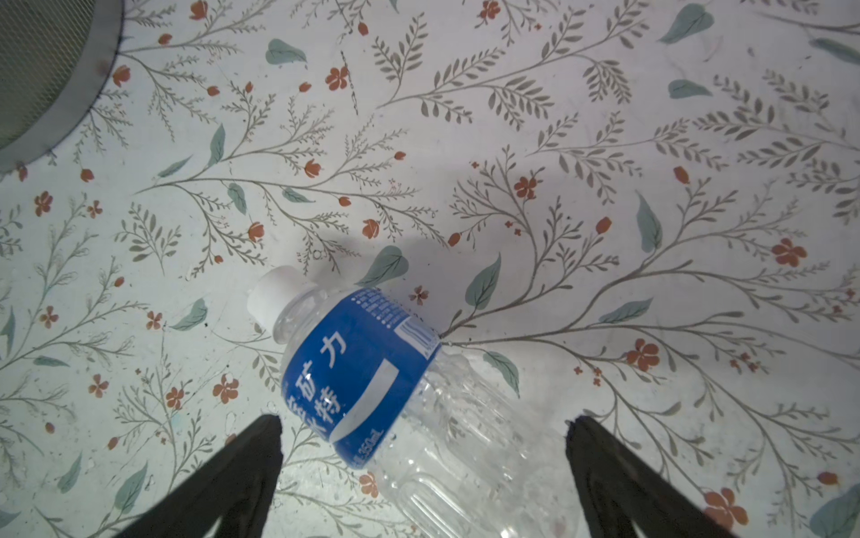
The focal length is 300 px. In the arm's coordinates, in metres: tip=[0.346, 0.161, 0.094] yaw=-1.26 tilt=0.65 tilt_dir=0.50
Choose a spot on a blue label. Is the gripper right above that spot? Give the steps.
Blue label: at (362, 368)
Spot straight below the gripper: (447, 383)
Gap right in the image ≈ -0.029 m
Gap up in the image ≈ 0.015 m
Image right, in the arm's axes = (cos(yaw), sin(yaw)) = (cos(-1.26), sin(-1.26)) = (0.306, -0.952)
Image up, in the arm's axes = (-sin(yaw), cos(yaw)) = (0.952, 0.306)
Move = gap right * image right + gap up * image up = -0.029 * (0.306, -0.952) + 0.015 * (0.952, 0.306) = (0.005, 0.032) m
New position = tip + move = (0.346, 0.161) + (0.005, 0.032) = (0.351, 0.193) m
Length of the move = sqrt(0.005^2 + 0.032^2) = 0.032 m
Lined up (within 0.02 m)? 0.032 >= 0.02, so no
